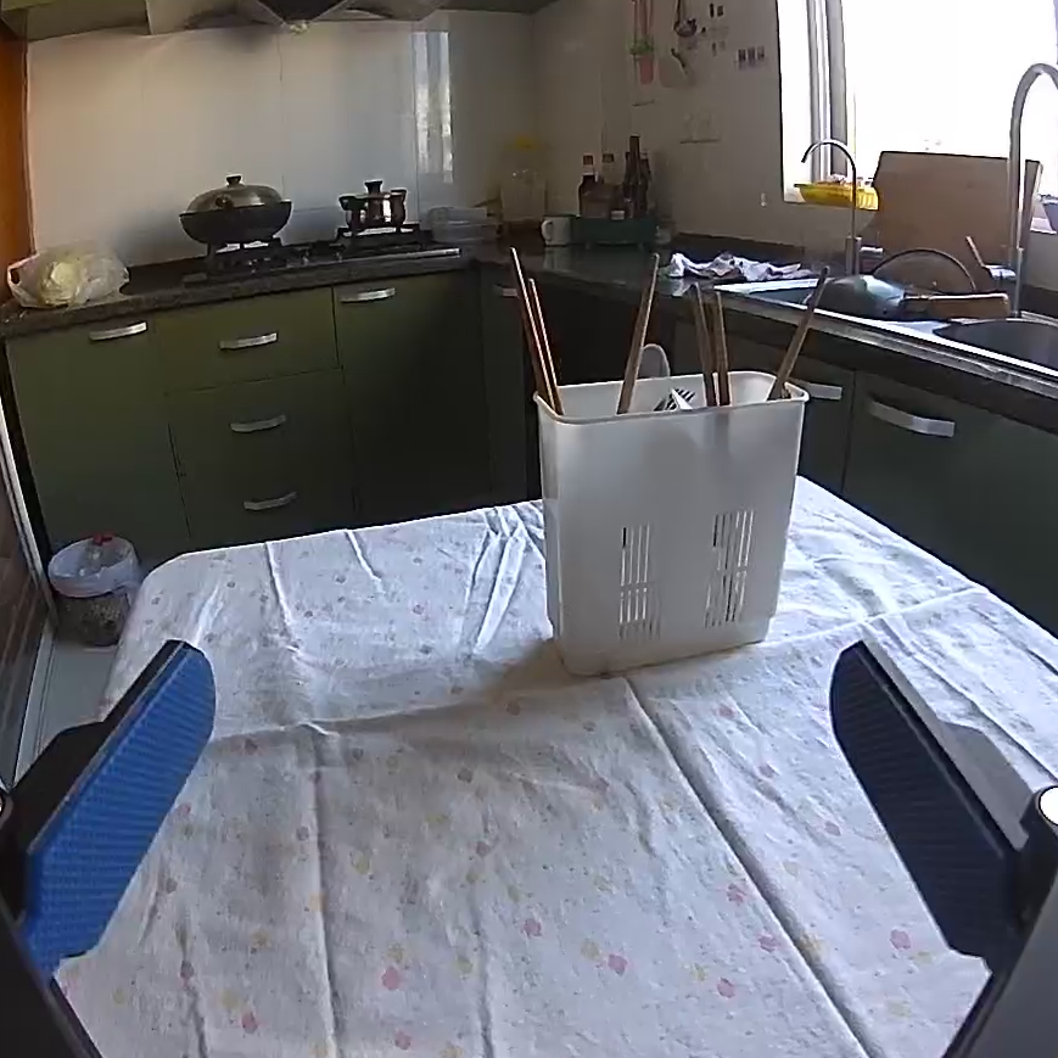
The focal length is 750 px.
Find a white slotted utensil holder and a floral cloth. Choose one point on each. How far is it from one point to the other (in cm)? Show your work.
White slotted utensil holder: at (669, 521), depth ~ 39.3 cm
Floral cloth: at (502, 886), depth ~ 27.9 cm
Difference in the image plane ~ 17.0 cm
Depth difference = 39.3 - 27.9 = 11.4 cm
Distance = sqrt(difference in the image plane**2 + depth difference**2) = sqrt(17.0**2 + 11.4**2) = 20.5 cm
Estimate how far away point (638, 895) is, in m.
0.271
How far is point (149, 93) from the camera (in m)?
1.946
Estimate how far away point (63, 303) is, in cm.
160.8
